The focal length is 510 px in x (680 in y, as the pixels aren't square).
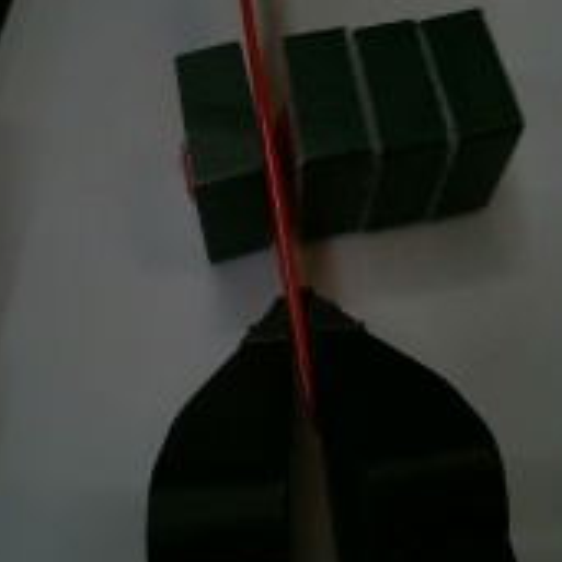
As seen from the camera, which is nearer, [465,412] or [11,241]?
[465,412]

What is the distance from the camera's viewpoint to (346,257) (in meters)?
0.148

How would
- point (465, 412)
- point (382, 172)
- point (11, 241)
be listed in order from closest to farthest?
point (465, 412)
point (382, 172)
point (11, 241)

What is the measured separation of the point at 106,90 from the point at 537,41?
0.148 meters

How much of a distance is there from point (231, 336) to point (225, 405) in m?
0.055

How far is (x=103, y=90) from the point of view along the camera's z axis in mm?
170

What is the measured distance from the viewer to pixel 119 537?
129 mm

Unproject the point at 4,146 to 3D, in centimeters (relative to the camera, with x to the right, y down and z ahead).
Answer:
(-9.0, -3.3, 16.4)

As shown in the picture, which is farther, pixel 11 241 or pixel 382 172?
pixel 11 241

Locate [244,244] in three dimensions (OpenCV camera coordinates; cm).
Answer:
(-1.0, -0.8, 14.4)

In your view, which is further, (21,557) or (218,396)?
(21,557)

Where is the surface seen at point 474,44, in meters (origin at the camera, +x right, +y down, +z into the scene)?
(0.050, -0.046, 0.126)

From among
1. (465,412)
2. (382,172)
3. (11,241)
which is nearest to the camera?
(465,412)

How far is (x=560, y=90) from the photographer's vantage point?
6.42 inches

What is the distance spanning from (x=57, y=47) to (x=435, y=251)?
13.9 centimetres

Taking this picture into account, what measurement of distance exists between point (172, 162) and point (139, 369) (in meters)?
0.050

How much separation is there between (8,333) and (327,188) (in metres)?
0.095

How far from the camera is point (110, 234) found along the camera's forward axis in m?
0.154

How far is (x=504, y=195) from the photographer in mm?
152

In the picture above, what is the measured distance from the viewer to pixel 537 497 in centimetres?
12.7

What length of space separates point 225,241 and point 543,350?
0.091 m

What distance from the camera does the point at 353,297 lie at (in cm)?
14.5

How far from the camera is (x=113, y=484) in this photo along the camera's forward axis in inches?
5.22
